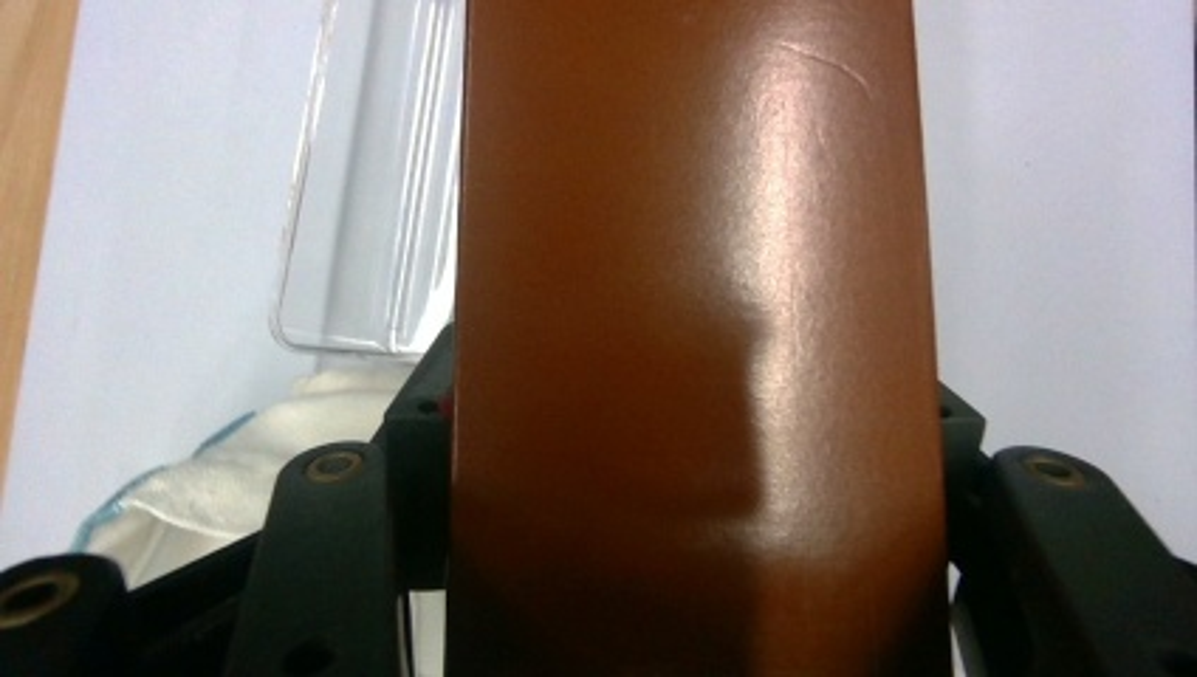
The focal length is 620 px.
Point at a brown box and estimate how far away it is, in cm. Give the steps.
Location: (693, 339)
Endpoints: (461, 338), (933, 338)
Size in the image = 933 - 461 = 472 px
Real size ≈ 5.6 cm
Distance = focal length · real size / size in the image = 620 · 5.6 / 472 = 7.4 cm
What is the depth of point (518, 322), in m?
0.072
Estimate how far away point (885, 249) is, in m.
0.072
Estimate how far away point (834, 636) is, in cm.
6.8
